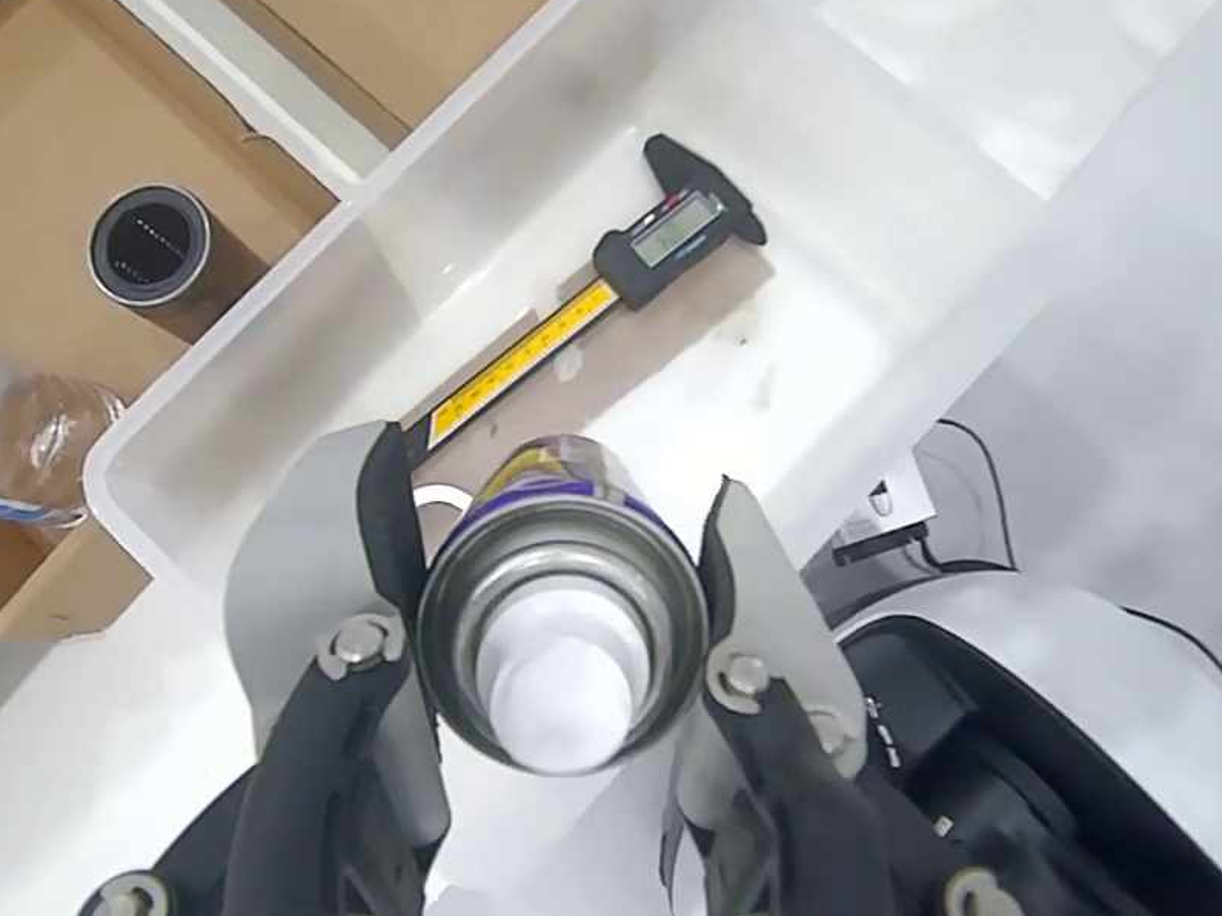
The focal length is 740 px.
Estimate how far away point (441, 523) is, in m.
0.33
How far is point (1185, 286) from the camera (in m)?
1.11
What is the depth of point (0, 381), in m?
0.24
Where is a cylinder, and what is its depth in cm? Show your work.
Location: (166, 260)
Opposite edges: (123, 305), (210, 214)
Size in the image = sqrt((210 - 123)^2 + (305 - 214)^2) = 126 px
True size ≈ 4.8 cm
Distance from the camera = focal length * true size / size in the image = 740 * 4.8 / 126 = 28.2 cm
